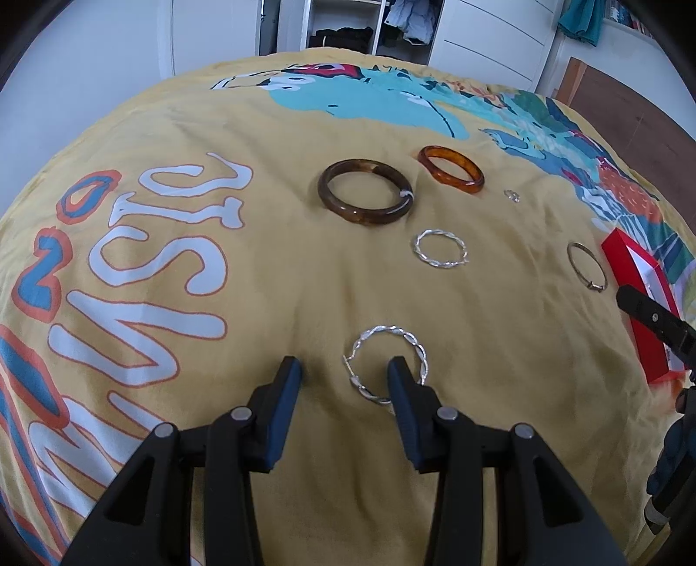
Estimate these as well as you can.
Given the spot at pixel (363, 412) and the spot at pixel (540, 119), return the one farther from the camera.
spot at pixel (540, 119)

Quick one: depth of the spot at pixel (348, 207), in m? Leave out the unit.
0.181

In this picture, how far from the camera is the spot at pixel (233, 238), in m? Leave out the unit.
0.149

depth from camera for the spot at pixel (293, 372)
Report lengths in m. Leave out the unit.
0.104

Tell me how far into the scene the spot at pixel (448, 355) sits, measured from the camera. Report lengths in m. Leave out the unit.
0.130

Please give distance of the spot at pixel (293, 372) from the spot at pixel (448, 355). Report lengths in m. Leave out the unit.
0.080

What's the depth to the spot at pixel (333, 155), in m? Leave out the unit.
0.221

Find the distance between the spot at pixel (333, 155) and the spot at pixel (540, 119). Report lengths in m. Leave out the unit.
1.003

